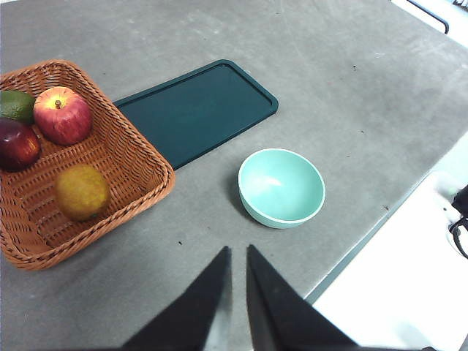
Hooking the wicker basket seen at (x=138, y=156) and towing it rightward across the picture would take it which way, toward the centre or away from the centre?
toward the centre
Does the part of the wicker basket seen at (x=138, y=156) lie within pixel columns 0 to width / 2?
yes
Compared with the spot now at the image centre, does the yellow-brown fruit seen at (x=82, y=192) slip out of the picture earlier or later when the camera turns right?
earlier
